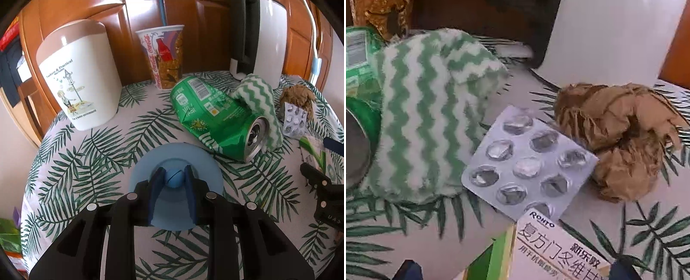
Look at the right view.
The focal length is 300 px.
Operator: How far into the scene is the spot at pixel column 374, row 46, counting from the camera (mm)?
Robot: 203 millimeters
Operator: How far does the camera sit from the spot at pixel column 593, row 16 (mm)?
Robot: 223 millimeters
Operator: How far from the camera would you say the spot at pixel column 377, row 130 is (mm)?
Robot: 142 millimeters
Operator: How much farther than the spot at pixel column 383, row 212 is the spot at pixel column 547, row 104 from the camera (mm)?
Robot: 106 millimeters
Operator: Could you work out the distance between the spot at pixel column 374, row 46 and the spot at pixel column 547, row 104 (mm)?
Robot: 147 millimeters
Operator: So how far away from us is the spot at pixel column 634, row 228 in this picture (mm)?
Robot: 162 millimeters
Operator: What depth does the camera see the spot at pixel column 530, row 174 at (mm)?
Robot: 151 millimeters
